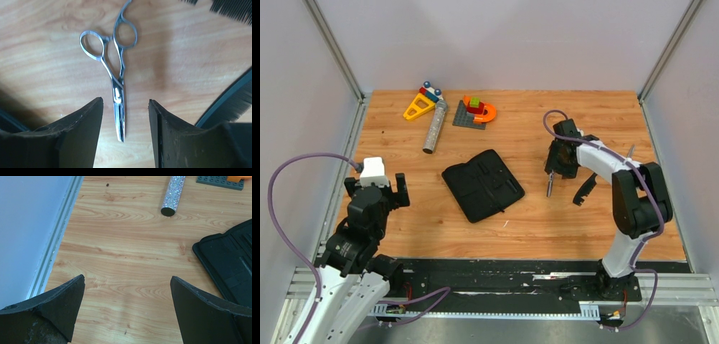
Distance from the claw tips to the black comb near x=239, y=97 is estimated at 120 millimeters.
